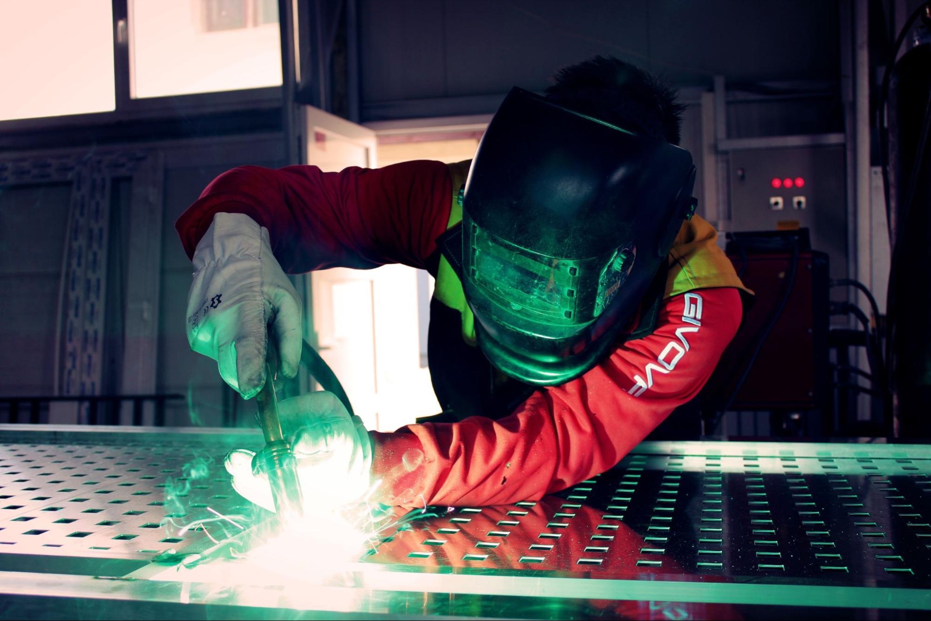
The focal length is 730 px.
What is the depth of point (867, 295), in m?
2.820
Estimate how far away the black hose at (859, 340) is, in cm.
249.6
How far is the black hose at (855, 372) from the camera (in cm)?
281.8
